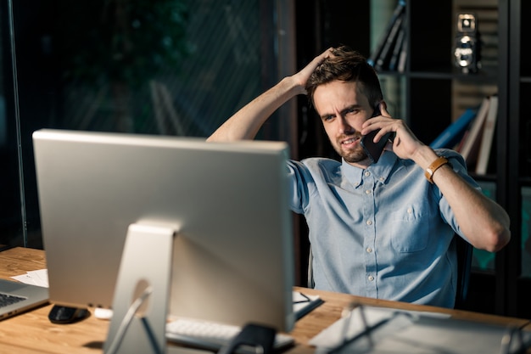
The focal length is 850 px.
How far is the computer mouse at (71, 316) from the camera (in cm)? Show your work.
Endpoints: (49, 311), (88, 316)
Real size ≈ 8.6 cm
Apparent size = √((88 − 49)² + (316 − 311)²) = 39 px
Distance = focal length × real size ÷ apparent size = 850 × 8.6 ÷ 39 = 187.4 cm
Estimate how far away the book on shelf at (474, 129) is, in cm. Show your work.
Endpoints: (489, 98), (463, 158)
Real size ≈ 26.1 cm
Apparent size = √((489 − 463)² + (158 − 98)²) = 65 px
Distance = focal length × real size ÷ apparent size = 850 × 26.1 ÷ 65 = 341.3 cm
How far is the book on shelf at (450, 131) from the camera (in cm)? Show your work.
Endpoints: (434, 149), (476, 110)
Real size ≈ 23.2 cm
Apparent size = √((476 − 434)² + (149 − 110)²) = 57 px
Distance = focal length × real size ÷ apparent size = 850 × 23.2 ÷ 57 = 346.0 cm
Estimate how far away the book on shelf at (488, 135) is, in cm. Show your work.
Endpoints: (495, 96), (480, 175)
Real size ≈ 31.6 cm
Apparent size = √((495 − 480)² + (175 − 96)²) = 80 px
Distance = focal length × real size ÷ apparent size = 850 × 31.6 ÷ 80 = 335.8 cm
